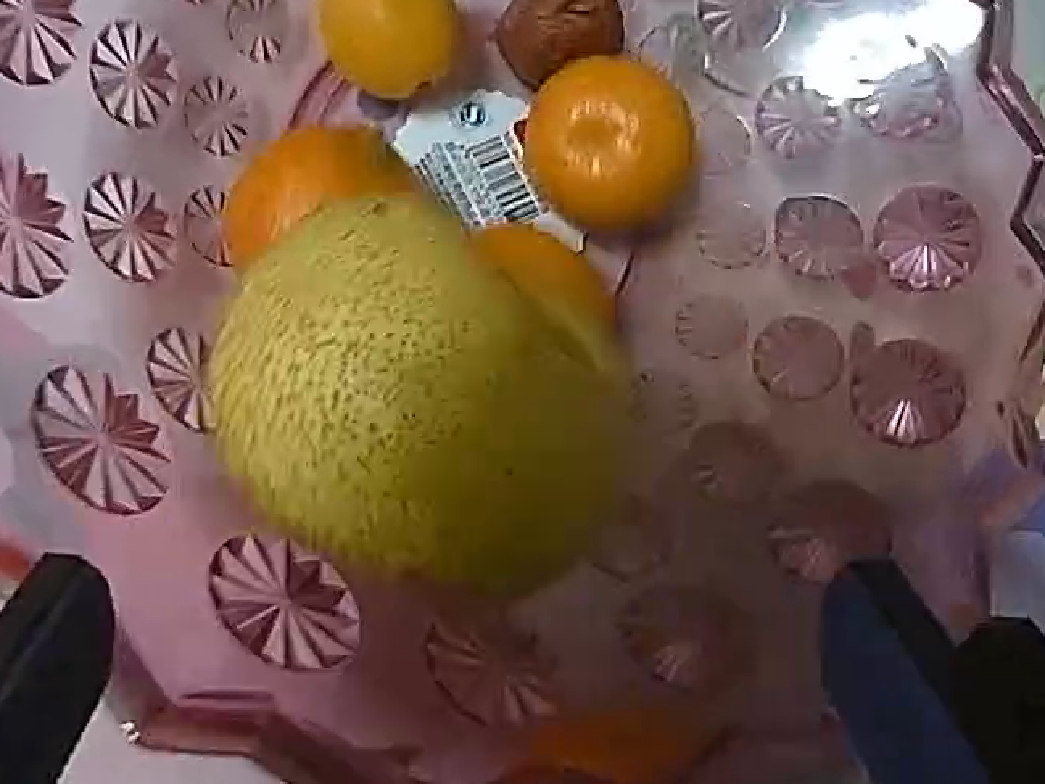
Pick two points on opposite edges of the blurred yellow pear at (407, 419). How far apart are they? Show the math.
Actual size: about 5.8 cm
Edge pixels: (293, 542), (529, 291)
Size in pixels = sqrt((529 - 293)^2 + (542 - 291)^2) = 345 px
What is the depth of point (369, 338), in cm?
15.3
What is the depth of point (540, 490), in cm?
15.5
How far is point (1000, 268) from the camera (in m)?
0.23
